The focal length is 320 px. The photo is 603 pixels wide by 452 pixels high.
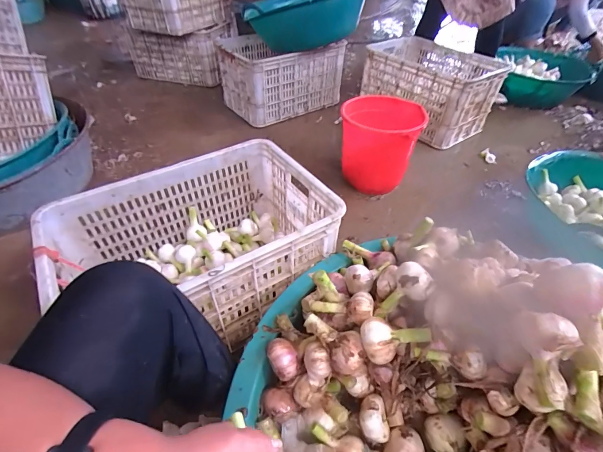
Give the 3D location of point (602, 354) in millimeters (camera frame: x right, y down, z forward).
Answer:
(283, 121, 301)

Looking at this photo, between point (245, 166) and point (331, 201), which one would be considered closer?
point (331, 201)

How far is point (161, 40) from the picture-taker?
5.891 feet

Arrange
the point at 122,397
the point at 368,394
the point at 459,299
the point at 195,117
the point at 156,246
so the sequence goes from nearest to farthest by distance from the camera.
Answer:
the point at 122,397
the point at 459,299
the point at 368,394
the point at 156,246
the point at 195,117

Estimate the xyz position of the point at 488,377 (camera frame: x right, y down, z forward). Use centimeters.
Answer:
(22.5, 18.2, 38.4)

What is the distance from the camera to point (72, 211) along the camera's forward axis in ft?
2.215

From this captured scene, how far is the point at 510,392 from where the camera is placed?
1.194 feet

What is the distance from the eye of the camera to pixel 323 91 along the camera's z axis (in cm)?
161.3

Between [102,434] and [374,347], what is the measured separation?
30.5 centimetres

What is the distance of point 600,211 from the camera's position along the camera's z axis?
0.954 m

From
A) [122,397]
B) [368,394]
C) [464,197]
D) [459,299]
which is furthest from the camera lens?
[464,197]

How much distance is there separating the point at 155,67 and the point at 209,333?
200.7 centimetres

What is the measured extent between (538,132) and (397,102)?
1071mm

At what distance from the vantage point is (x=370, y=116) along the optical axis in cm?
117.5

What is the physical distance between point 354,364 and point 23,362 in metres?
0.372

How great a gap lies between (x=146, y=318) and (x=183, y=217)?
0.513 meters

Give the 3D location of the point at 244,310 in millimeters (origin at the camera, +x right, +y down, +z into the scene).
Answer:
(-119, 175, 666)

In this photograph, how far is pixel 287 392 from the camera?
48.8cm

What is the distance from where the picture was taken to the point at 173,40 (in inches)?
70.06

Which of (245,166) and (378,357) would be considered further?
(245,166)

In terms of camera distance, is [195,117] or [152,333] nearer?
[152,333]

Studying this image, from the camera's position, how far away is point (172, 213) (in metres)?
0.818

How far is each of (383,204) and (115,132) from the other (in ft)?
3.967
